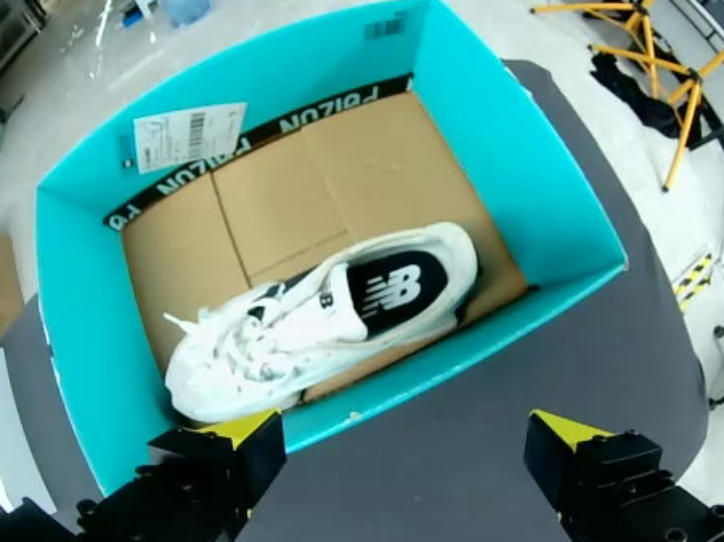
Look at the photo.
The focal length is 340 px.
**Question:** depth from camera for pixel (230, 45)
**Answer:** ~1368 millimeters.

**Question:** From this vantage point, how far off is pixel (509, 332)?
**Answer:** ~180 millimeters.

**Question:** Which is at less depth: pixel (310, 398) or pixel (265, 457)?
**Answer:** Pixel (265, 457).

